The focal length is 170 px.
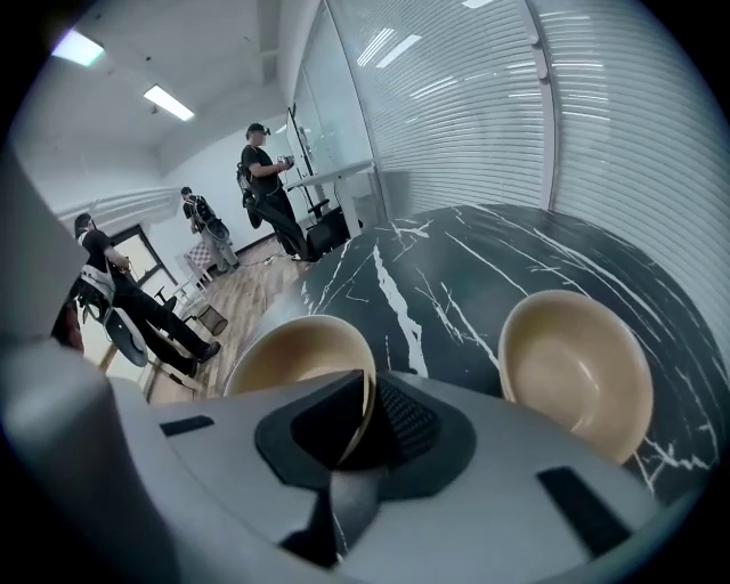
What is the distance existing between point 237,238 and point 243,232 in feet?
0.741

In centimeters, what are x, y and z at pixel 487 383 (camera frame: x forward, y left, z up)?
(10.7, -9.2, -7.7)

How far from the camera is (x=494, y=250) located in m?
0.230

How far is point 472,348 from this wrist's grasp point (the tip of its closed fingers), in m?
0.101

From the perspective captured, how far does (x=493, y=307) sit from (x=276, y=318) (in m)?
0.274

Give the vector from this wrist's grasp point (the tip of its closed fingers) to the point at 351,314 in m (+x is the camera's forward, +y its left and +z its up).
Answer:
(0.095, 0.015, 0.019)

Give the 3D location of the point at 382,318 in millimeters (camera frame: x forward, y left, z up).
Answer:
(185, -14, -36)

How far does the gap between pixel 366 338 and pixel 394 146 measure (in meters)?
1.142

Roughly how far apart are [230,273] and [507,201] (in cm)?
379.6

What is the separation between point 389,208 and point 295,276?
129.9cm

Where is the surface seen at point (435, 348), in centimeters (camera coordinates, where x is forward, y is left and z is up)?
(14.4, -5.9, -5.7)

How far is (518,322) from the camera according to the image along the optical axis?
0.315 feet

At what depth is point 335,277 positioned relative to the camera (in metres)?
0.273

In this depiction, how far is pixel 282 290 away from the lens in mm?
1739

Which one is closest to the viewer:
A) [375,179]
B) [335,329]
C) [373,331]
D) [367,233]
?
[335,329]

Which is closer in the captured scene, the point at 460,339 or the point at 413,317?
the point at 460,339

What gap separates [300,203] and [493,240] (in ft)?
12.173

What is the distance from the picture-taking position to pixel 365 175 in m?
1.324

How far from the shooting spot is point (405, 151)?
0.804m

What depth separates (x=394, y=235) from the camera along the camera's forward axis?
1.138 feet

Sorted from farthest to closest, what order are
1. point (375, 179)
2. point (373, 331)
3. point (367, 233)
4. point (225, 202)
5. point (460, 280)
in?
1. point (225, 202)
2. point (375, 179)
3. point (367, 233)
4. point (460, 280)
5. point (373, 331)

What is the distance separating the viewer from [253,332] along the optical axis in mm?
213

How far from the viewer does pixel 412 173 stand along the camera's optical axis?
0.866 m

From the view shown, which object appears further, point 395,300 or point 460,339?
point 395,300

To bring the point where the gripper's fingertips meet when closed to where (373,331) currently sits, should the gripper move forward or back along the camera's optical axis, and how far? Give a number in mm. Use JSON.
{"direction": "forward", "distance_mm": 68}

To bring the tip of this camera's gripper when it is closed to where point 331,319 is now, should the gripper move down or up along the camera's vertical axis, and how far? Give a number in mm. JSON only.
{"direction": "up", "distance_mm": 25}

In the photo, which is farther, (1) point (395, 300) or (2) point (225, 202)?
(2) point (225, 202)
